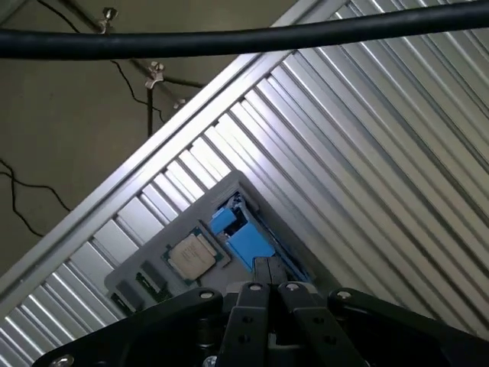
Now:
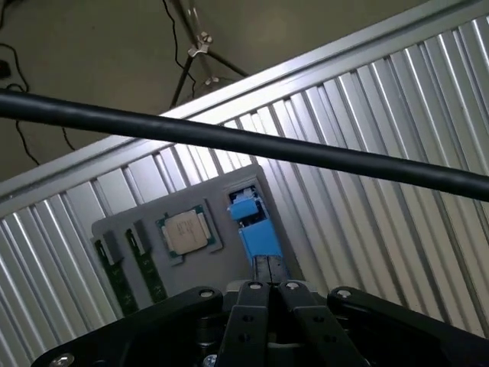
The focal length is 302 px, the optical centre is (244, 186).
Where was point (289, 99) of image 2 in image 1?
[244, 99]
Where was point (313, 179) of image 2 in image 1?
[294, 165]
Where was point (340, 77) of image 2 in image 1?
[284, 61]
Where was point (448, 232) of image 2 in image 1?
[440, 169]
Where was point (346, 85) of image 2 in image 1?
[294, 68]
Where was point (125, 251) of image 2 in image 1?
[143, 295]
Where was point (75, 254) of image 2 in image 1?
[98, 313]
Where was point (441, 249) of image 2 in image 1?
[439, 188]
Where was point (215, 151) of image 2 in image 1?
[193, 172]
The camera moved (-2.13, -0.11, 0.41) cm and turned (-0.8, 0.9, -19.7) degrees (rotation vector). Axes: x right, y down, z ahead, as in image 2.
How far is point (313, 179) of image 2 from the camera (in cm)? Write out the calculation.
Same point in image 1: (294, 165)
Lens distortion: small
Corrected for the turn = (294, 165) rotated by (0.8, -0.9, 19.7) degrees = (294, 178)
Parallax in x = 294 - 313 = -19 px
Pixels from centre = 294 - 244 = 50 px
Depth = (focal length * move right - pixels from centre * move ahead) / parallax = (302 * (-2.13) - 50 * 0.41) / (-19) = (-643.26 - 20.5) / (-19) = -663.76 / (-19) = 34.9 cm
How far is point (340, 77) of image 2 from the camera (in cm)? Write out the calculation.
Same point in image 1: (284, 61)
Lens distortion: small
Corrected for the turn = (284, 61) rotated by (0.8, -0.9, 19.7) degrees = (320, 77)
Parallax in x = 320 - 340 = -20 px
Pixels from centre = 320 - 244 = 76 px
Depth = (focal length * move right - pixels from centre * move ahead) / parallax = (302 * (-2.13) - 76 * 0.41) / (-20) = (-643.26 - 31.16) / (-20) = -674.42 / (-20) = 33.7 cm
